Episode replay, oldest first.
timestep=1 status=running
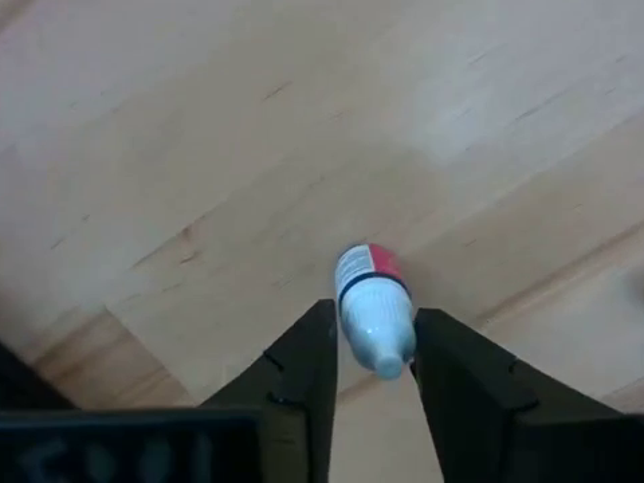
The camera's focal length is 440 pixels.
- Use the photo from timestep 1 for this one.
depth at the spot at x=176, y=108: 0.12 m
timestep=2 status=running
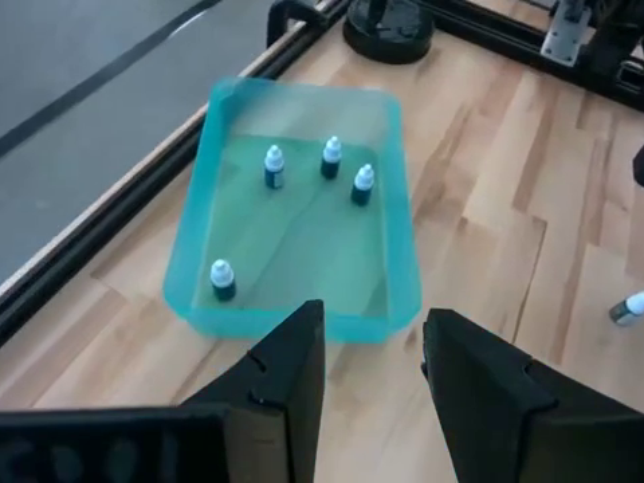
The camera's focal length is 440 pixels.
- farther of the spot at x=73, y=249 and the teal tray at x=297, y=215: the teal tray at x=297, y=215
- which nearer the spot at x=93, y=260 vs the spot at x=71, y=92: the spot at x=93, y=260
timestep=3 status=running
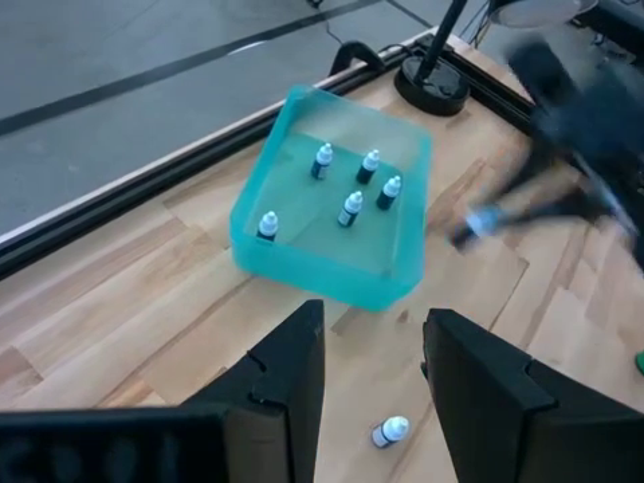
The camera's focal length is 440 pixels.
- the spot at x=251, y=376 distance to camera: 0.07 m
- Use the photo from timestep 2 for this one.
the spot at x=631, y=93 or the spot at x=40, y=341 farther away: the spot at x=631, y=93
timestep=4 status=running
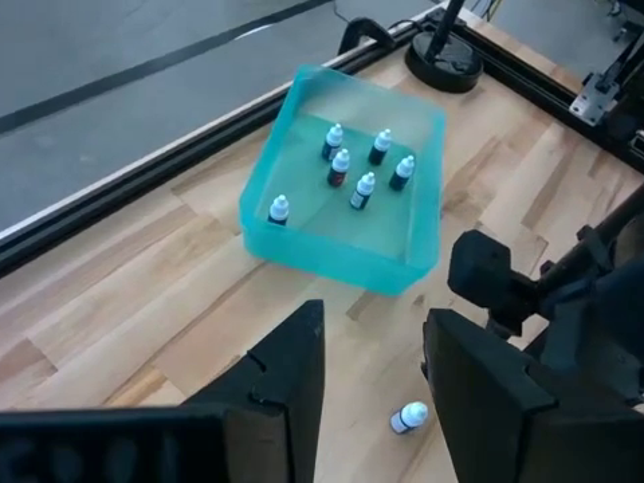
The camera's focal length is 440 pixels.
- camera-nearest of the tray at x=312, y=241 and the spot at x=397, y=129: the tray at x=312, y=241
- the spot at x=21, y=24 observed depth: 1.65 m
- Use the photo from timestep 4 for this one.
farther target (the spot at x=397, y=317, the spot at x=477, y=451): the spot at x=397, y=317
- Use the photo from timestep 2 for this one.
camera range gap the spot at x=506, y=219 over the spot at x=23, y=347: 0.12 m
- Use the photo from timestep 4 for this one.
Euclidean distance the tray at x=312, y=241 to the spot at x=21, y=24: 1.87 m
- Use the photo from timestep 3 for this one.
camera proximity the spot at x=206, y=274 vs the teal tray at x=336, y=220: the spot at x=206, y=274
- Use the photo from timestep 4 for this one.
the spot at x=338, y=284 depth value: 0.40 m
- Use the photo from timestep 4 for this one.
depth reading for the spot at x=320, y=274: 0.40 m
